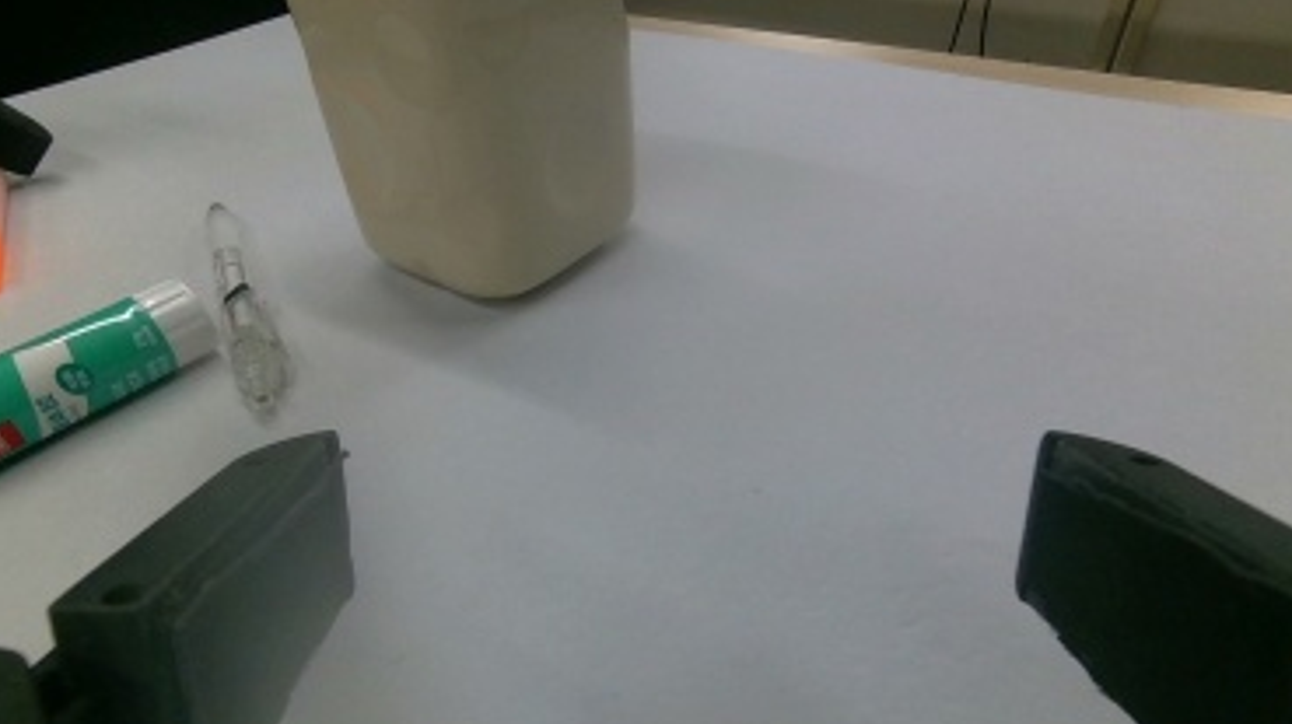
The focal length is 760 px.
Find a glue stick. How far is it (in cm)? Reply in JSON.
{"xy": [12, 403], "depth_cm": 19.8}
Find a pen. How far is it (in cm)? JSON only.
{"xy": [253, 341], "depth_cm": 23.0}
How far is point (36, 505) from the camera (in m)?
0.20
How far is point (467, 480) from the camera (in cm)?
19.1
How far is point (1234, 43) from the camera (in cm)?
114.4
